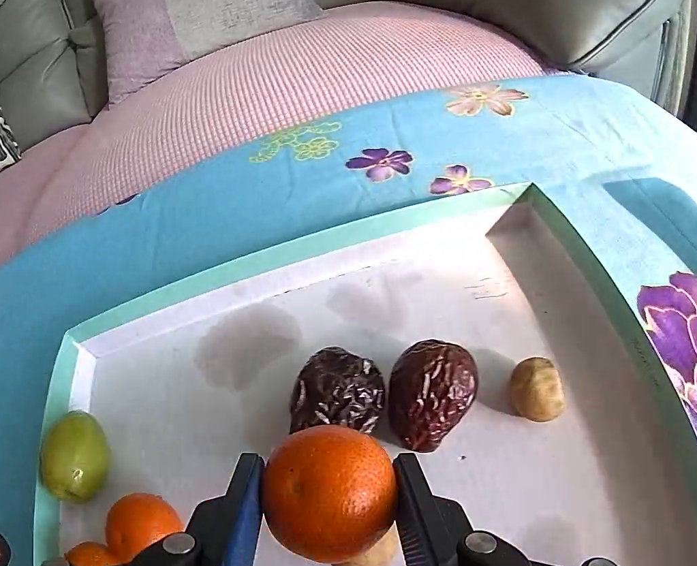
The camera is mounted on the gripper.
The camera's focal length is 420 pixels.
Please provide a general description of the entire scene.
A gripper with dark jaws is positioned around an orange citrus fruit above a shallow white box with a pale green rim. The box also contains dark wrinkled fruits, a green fruit, smaller orange fruits and tan round items. It rests on a blue cloth with a floral pattern, with pink ribbed fabric and grey cushioned seating behind it.
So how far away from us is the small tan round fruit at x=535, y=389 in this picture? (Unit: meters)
About 0.146m.
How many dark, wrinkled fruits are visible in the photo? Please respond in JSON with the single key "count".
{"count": 2}
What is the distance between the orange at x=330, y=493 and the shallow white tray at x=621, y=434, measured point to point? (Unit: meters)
My estimate is 0.135m.
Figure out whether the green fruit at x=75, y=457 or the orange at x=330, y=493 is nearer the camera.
The nearer one is the orange.
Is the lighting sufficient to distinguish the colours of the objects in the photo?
Yes, the scene is brightly lit and the colours are easily distinguished.
